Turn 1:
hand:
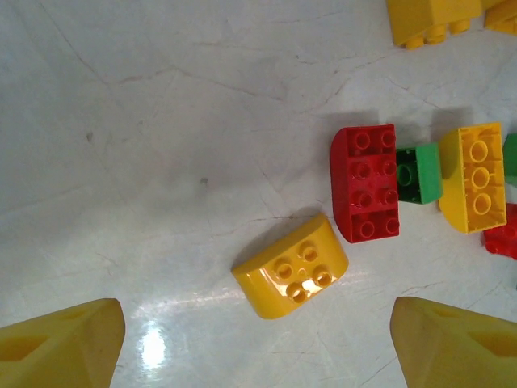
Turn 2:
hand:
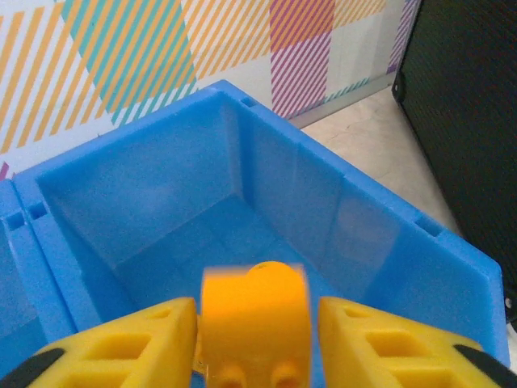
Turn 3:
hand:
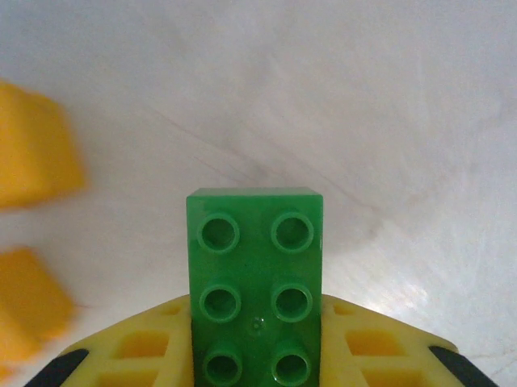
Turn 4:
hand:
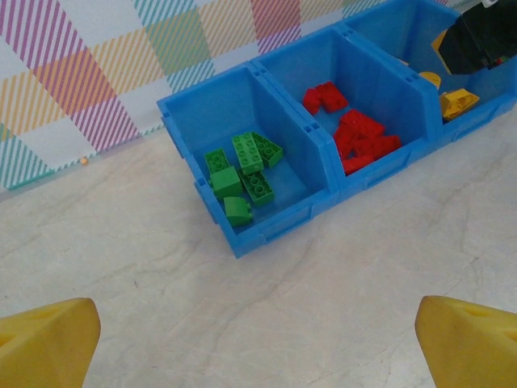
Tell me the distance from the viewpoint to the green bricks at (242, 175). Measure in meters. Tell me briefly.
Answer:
About 0.477 m from the camera.
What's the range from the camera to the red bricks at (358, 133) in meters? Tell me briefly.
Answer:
Somewhere near 0.484 m.
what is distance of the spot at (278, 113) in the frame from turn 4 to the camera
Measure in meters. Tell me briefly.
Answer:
About 0.438 m.
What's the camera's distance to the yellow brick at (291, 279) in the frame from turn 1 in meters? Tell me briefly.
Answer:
Maybe 0.167 m.
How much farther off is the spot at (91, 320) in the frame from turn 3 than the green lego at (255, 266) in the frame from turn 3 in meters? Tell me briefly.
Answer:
By about 0.071 m.
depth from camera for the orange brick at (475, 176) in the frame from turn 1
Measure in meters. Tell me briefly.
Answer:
0.194 m, roughly.
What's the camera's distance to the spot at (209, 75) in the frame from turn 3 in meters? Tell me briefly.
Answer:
0.135 m, roughly.
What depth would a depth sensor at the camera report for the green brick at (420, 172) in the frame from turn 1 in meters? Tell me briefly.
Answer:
Roughly 0.168 m from the viewpoint.
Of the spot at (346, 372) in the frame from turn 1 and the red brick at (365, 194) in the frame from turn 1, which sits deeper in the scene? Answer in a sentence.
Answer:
The spot at (346, 372) in the frame from turn 1, it's more distant.
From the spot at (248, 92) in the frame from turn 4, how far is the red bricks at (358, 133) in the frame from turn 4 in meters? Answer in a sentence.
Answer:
That's roughly 0.183 m.
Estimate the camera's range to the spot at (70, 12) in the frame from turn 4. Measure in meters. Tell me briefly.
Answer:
0.425 m from the camera.
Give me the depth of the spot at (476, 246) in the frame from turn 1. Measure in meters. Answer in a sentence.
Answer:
I'd estimate 0.220 m.
